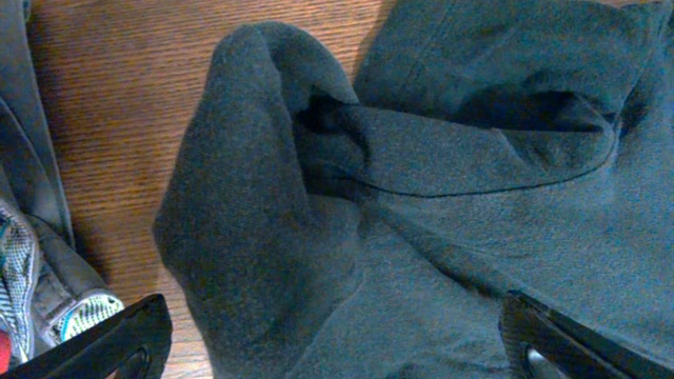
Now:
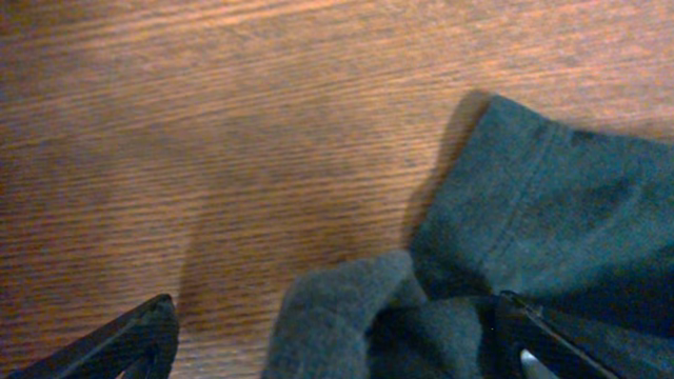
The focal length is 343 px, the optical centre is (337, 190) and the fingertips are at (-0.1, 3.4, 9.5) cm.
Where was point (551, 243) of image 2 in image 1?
[448, 67]
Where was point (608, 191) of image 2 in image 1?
[493, 31]
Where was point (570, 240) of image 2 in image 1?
[461, 65]
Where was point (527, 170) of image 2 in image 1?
[437, 19]
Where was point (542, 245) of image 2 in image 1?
[443, 69]
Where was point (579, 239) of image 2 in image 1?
[468, 64]
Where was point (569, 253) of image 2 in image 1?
[461, 75]
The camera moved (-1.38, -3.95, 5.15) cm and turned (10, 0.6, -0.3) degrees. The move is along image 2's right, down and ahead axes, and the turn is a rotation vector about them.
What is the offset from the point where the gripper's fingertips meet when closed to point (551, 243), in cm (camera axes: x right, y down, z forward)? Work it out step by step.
Same point in image 1: (448, 67)
Lens distortion: small
Corrected for the turn = (448, 67) rotated by (-10, -0.6, 0.3) degrees = (440, 132)
Parallax in x = 440 − 551 = -111 px
Pixels from centre = 440 − 337 = 103 px
Depth = (focal length × move right − pixels from centre × move ahead) / parallax = (343 × (-1.38) − 103 × 5.15) / (-111) = (-473.34 − 530.45) / (-111) = -1003.79 / (-111) = 9.0 cm
Right of the camera = (x − centre x) × depth / focal length = (551 − 337) × 9.0 / 343 = 5.6 cm
Down from the camera = (y − centre y) × depth / focal length = (243 − 190) × 9.0 / 343 = 1.4 cm
Offset = (right, down, depth) − fingertips = (5.6, 1.4, 9.0) − (-0.1, 3.4, 9.5) = (5.7, -2.0, -0.5) cm
Is that point where the fingertips would close? no
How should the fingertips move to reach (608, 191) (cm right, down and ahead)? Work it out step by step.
Same point in image 1: (493, 31)
Lens distortion: small
Corrected for the turn = (493, 31) rotated by (-10, -0.6, 0.3) degrees = (480, 100)
Parallax in x = 480 − 608 = -128 px
Pixels from centre = 480 − 337 = 143 px
Depth = (focal length × move right − pixels from centre × move ahead) / parallax = (343 × (-1.38) − 143 × 5.15) / (-128) = (-473.34 − 736.45) / (-128) = -1209.79 / (-128) = 9.5 cm
Right of the camera = (x − centre x) × depth / focal length = (608 − 337) × 9.5 / 343 = 7.5 cm
Down from the camera = (y − centre y) × depth / focal length = (191 − 190) × 9.5 / 343 = 0.0 cm
Offset = (right, down, depth) − fingertips = (7.5, 0.0, 9.5) − (-0.1, 3.4, 9.5) = (7.6, -3.4, 0.0) cm
Is that point where the fingertips would close? no
